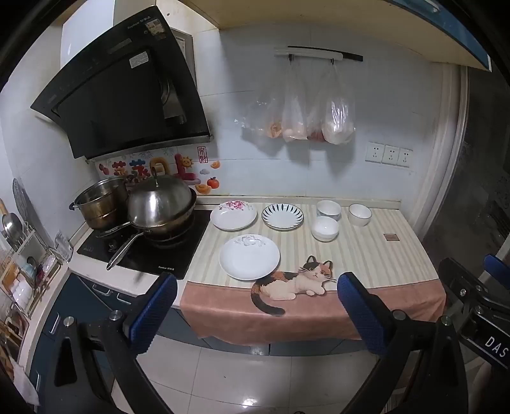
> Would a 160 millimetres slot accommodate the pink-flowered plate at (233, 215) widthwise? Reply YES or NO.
NO
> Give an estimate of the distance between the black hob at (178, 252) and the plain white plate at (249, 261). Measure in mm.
about 275 millimetres
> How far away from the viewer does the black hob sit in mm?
about 696 millimetres
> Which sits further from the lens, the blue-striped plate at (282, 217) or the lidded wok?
the blue-striped plate
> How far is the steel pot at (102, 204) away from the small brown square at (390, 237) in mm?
about 1254 millimetres
